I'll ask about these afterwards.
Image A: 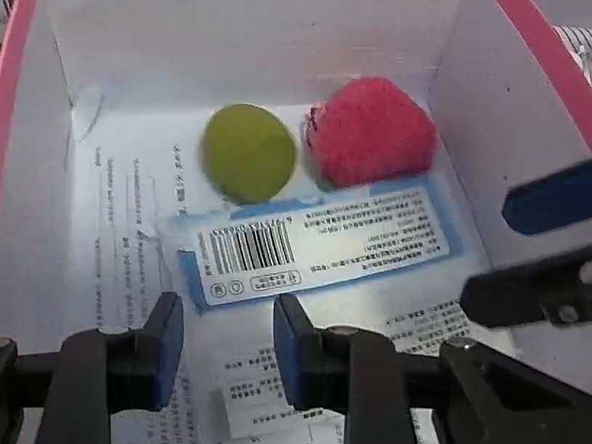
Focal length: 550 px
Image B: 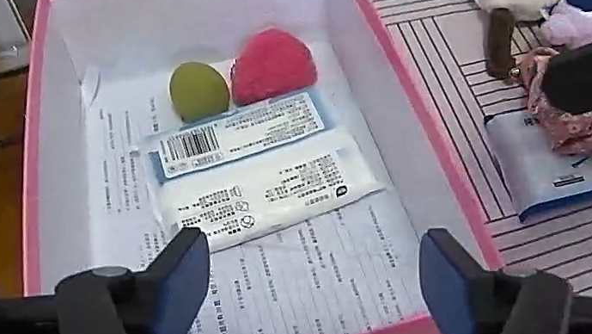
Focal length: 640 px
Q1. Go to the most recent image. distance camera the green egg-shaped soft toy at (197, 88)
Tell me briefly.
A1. The camera is separated from the green egg-shaped soft toy at (197, 88) by 44.0cm.

